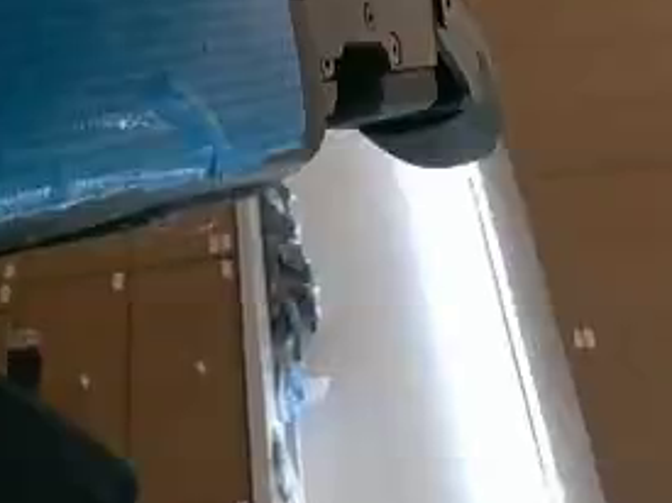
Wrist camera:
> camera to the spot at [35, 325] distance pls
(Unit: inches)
86.6 in
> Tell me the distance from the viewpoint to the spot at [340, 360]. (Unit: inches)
93.1 in
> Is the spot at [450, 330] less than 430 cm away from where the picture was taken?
Yep
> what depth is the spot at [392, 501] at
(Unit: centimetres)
206.8 cm
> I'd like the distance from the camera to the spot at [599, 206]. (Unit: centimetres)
223.7 cm
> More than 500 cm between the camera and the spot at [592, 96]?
Nope
